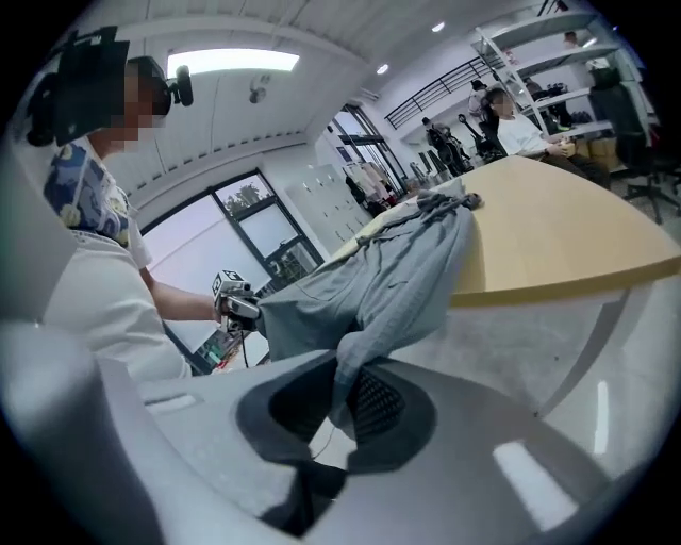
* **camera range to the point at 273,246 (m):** 2.58
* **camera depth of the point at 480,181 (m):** 0.45
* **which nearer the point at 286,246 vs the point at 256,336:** point at 256,336
